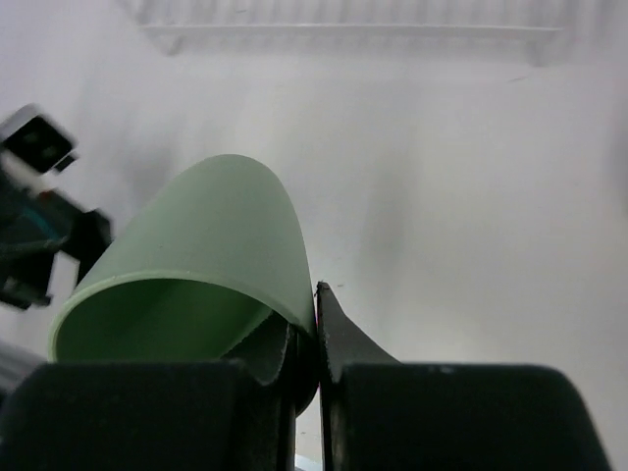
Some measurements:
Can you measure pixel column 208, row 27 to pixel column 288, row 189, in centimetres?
Close to 21.4 cm.
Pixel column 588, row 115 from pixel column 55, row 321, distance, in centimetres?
My estimate is 40.3 cm.
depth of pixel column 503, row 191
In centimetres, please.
About 33.4 cm.
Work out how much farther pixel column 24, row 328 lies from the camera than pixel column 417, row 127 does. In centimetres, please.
About 5.9 cm.
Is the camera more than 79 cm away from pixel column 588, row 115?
no
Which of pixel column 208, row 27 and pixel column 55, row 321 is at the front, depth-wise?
Pixel column 55, row 321 is closer to the camera.
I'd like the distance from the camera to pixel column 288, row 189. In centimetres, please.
Looks like 37.8 cm.
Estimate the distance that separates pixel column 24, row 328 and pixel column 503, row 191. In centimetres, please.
Best guess: 51.3 cm.
